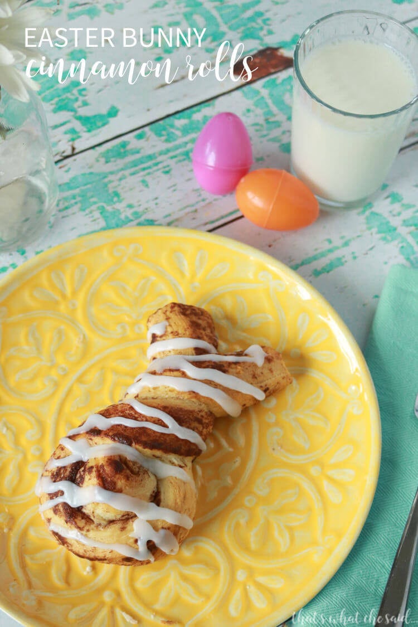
Width-wise, the pink plastic easter egg at pixel (222, 154) comes in at 4.0 centimeters.
The object referred to as the orange plastic easter egg at pixel (276, 200) is roughly 5.7 centimeters long.
The real width of the orange plastic easter egg at pixel (276, 200) is roughly 4.1 centimeters.
The actual distance between the pink plastic easter egg at pixel (222, 154) and the orange plastic easter egg at pixel (276, 200) is close to 4.9 centimeters.
In this photo, of the glazed pastry at pixel (151, 444) and the orange plastic easter egg at pixel (276, 200), the more distant one is the orange plastic easter egg.
